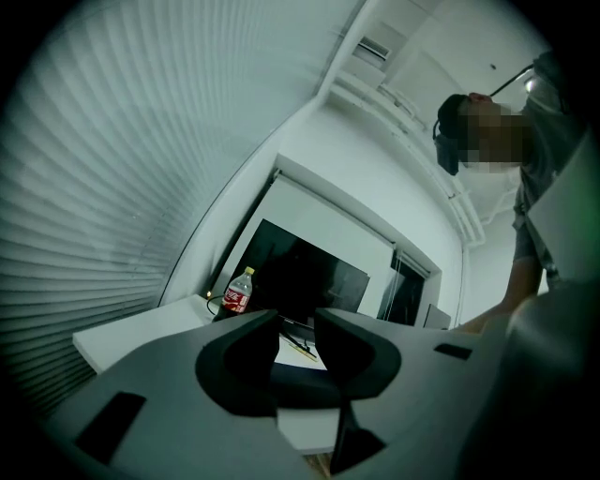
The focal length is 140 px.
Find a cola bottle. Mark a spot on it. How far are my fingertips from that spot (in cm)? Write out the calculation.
Where the fingertips would meet: at (306, 304), depth: about 11.0 cm
Cola bottle: at (237, 292), depth: about 41.2 cm
Forward = object depth - fingertip depth = 41.2 - 11.0 = 30.2 cm
Right of the fingertips: about -19.6 cm
Down from the fingertips: about 11.7 cm
Straight-line distance = sqrt(forward^2 + right^2 + down^2) = sqrt(30.2^2 + (-19.6)^2 + 11.7^2) = 37.9 cm
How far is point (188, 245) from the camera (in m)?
0.440
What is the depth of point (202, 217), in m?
0.467
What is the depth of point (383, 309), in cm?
116.7
